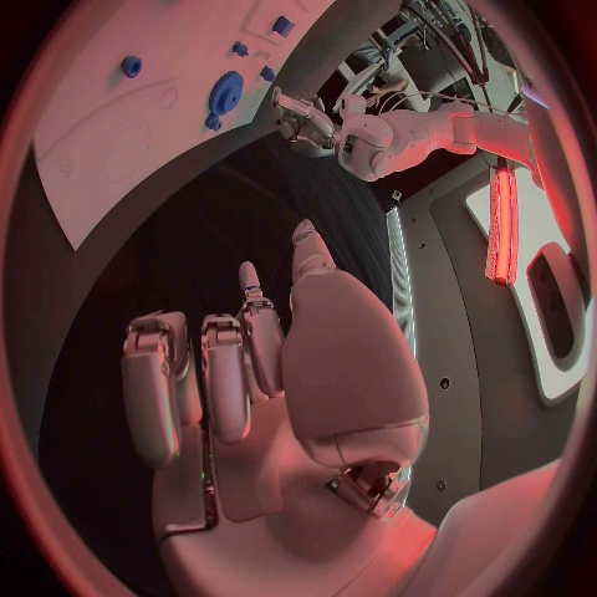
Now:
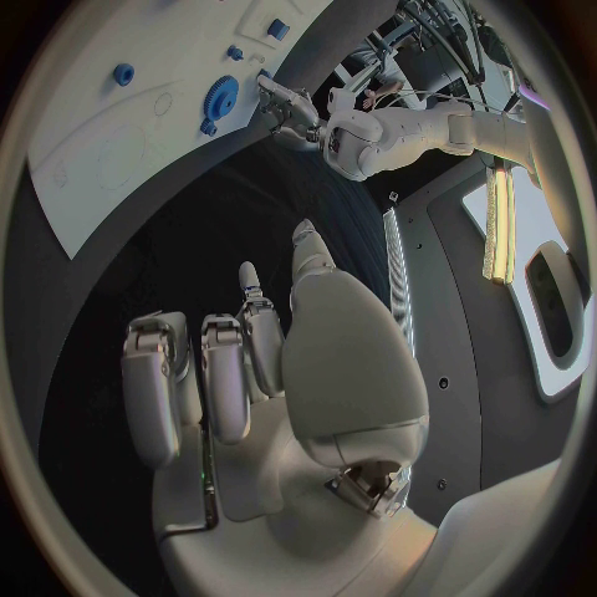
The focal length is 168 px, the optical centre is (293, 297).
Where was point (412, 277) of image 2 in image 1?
[414, 277]
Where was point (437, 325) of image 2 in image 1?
[439, 325]
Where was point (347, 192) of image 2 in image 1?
[350, 190]
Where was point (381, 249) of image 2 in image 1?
[383, 248]
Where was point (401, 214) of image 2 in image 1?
[404, 213]
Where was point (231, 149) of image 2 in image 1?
[235, 145]
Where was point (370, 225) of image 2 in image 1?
[372, 224]
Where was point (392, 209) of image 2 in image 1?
[395, 208]
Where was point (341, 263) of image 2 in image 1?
[342, 262]
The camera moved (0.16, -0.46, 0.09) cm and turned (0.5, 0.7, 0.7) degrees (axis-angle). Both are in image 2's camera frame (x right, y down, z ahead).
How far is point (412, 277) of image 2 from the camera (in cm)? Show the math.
Match in image 1: (414, 277)
Lens distortion: too large to triangulate
Estimated depth ≈ 158.4 cm
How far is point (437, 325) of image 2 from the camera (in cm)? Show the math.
Match in image 1: (439, 325)
Lens distortion: too large to triangulate
Estimated depth ≈ 114.2 cm
